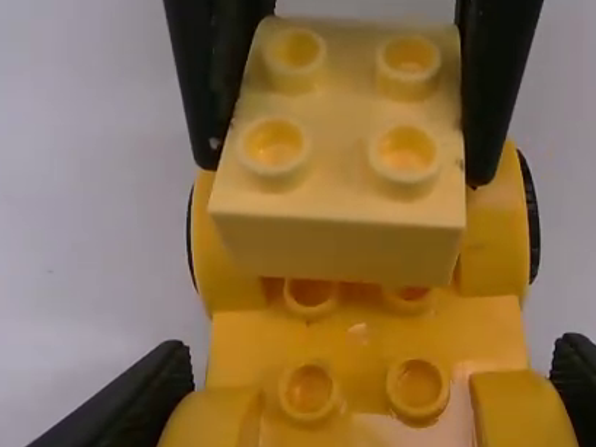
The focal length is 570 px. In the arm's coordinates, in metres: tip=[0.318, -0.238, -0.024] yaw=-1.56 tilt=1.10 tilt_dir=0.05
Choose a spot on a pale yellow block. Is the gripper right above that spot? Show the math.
Pale yellow block: at (325, 194)
Where the gripper would land: (372, 370)
Offset right in the picture ≈ -0.004 m
Offset up in the picture ≈ 0.010 m
Picture right, in the arm's axes = (cos(yaw), sin(yaw)) = (cos(-1.56), sin(-1.56)) = (0.011, -1.000)
Picture up, in the arm's axes = (-sin(yaw), cos(yaw)) = (1.000, 0.011)
Move = offset right × picture right + offset up × picture up = -0.004 × (0.011, -1.000) + 0.010 × (1.000, 0.011) = (0.010, 0.004) m
Target = tip + move = (0.318, -0.238) + (0.010, 0.004) = (0.328, -0.234) m
Distance to move = √(0.010² + 0.004²) = 0.011 m
Lined up (within 0.02 m)? 0.011 < 0.02, so yes
